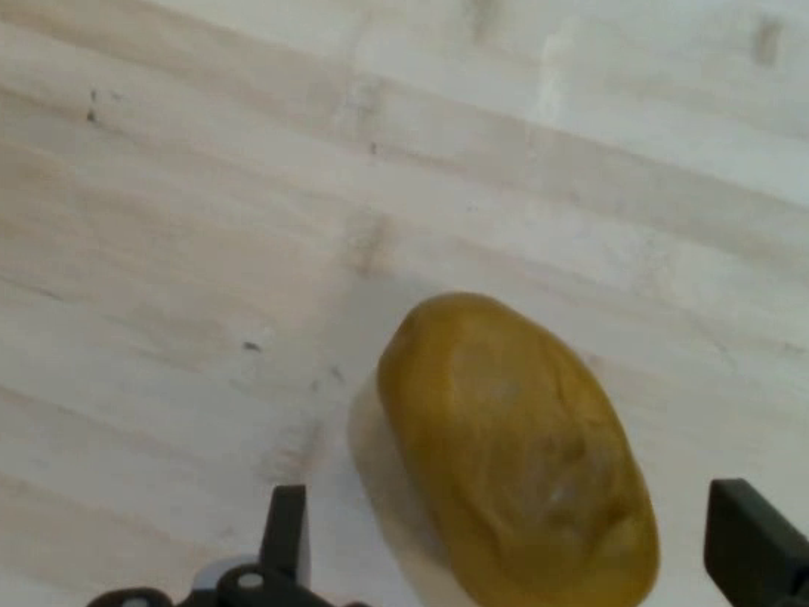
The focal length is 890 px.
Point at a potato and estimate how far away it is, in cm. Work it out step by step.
Position in the image: (519, 459)
Edge pixels: (426, 505), (618, 417)
Apparent size = √((618 - 426)² + (505 - 417)²) = 211 px
Real size ≈ 5.2 cm
Depth = focal length × real size / apparent size = 890 × 5.2 / 211 = 21.9 cm
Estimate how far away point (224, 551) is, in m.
0.26
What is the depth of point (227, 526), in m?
0.27
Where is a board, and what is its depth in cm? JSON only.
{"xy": [157, 268], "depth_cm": 28.8}
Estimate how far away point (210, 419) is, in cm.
27.4
